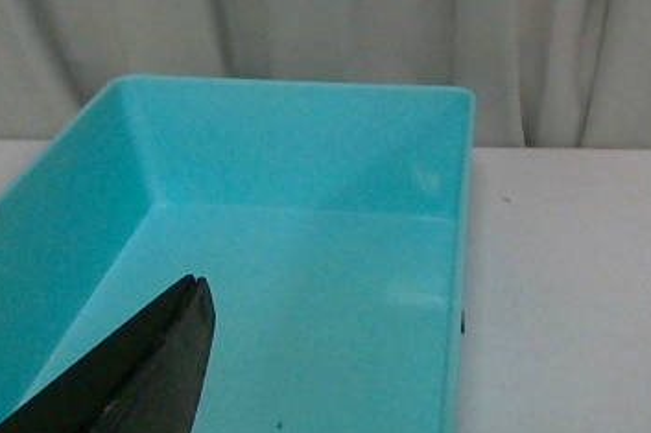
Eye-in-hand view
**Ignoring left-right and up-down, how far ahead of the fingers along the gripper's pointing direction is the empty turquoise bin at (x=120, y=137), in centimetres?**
34.6

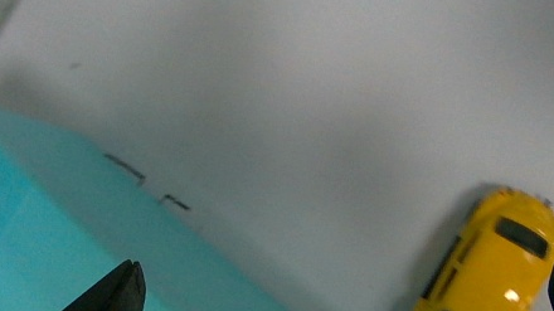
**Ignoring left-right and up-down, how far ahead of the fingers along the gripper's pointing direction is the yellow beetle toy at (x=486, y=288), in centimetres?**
8.7

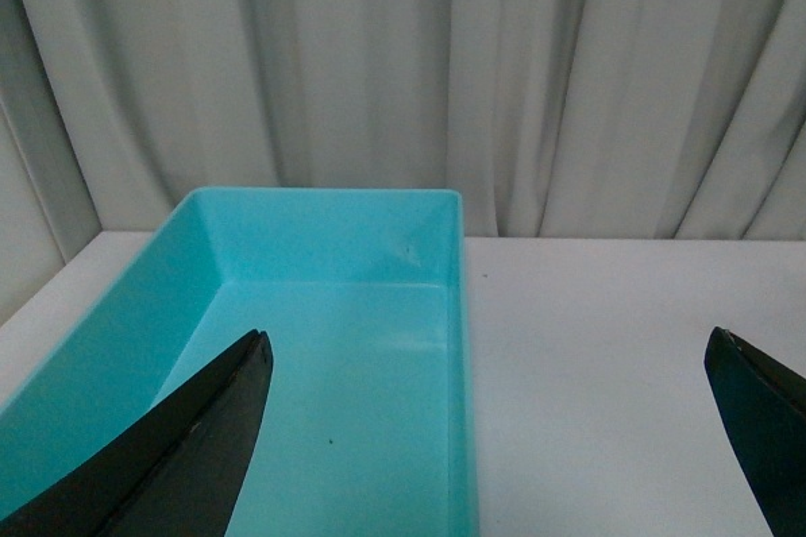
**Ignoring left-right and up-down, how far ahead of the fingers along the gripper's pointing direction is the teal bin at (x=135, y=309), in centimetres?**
23.2

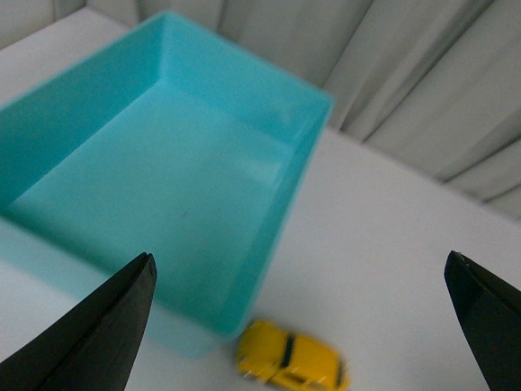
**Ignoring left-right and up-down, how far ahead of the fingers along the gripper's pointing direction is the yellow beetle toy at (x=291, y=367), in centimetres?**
9.4

